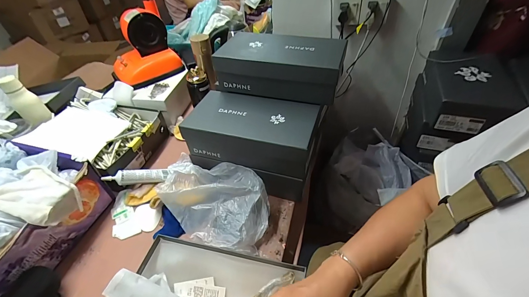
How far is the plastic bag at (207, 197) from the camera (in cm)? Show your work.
Opposite edges: (157, 188), (269, 214)
Real size ≈ 27.3 cm
Apparent size = √((269 - 157)² + (214 - 188)²) = 115 px
Focal length ≈ 260 px
Distance from the camera = focal length · real size / apparent size = 260 · 27.3 / 115 = 61.7 cm
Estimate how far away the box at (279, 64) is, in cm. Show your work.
Opposite edges: (212, 61), (341, 71)
Real size ≈ 33.0 cm
Apparent size = √((341 - 212)² + (71 - 61)²) = 129 px
Distance from the camera = focal length · real size / apparent size = 260 · 33.0 / 129 = 66.5 cm
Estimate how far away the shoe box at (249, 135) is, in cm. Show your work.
Opposite edges: (179, 126), (310, 155)
Real size ≈ 33.3 cm
Apparent size = √((310 - 179)² + (155 - 126)²) = 134 px
Distance from the camera = focal length · real size / apparent size = 260 · 33.3 / 134 = 64.6 cm
